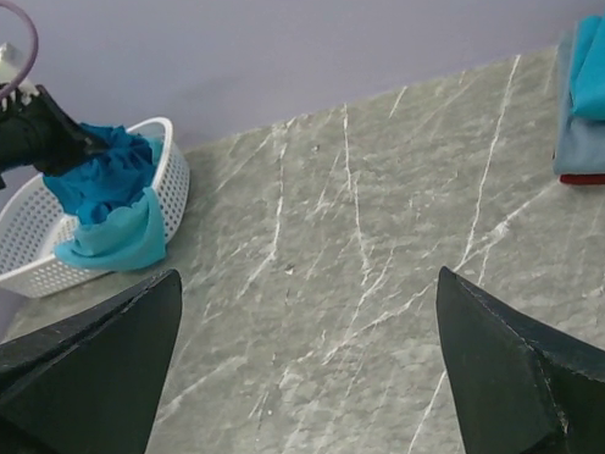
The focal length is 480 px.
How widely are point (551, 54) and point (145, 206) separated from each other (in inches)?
21.21

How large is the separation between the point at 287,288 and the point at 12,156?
12.66 inches

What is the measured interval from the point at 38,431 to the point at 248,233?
0.549 meters

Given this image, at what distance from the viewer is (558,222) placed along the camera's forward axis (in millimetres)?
432

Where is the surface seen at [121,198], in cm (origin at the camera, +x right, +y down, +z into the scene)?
(-24.5, -3.9, 65.9)

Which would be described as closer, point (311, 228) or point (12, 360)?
point (12, 360)

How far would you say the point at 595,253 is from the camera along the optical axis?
399mm

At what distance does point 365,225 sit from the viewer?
54.2 centimetres

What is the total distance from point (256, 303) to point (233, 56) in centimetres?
36.3

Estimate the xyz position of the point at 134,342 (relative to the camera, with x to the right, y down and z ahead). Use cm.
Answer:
(-4.0, 2.7, 11.5)

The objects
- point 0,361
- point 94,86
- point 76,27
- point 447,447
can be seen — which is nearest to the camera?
point 0,361

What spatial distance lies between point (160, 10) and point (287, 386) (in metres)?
0.517

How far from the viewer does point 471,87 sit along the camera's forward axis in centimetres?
59.8

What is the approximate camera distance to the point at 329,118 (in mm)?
699

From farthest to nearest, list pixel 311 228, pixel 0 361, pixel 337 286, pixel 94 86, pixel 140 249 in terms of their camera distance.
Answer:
1. pixel 94 86
2. pixel 140 249
3. pixel 311 228
4. pixel 337 286
5. pixel 0 361

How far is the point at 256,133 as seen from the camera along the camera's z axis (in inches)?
30.12

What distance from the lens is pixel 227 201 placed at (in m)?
0.690

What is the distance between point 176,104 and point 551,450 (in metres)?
0.788

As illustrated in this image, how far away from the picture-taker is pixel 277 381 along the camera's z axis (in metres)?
0.472

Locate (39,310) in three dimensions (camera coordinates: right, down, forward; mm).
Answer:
(-403, 128, 750)

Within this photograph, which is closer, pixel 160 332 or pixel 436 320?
pixel 160 332

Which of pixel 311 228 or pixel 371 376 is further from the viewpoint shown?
pixel 311 228

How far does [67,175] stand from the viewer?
0.630 meters
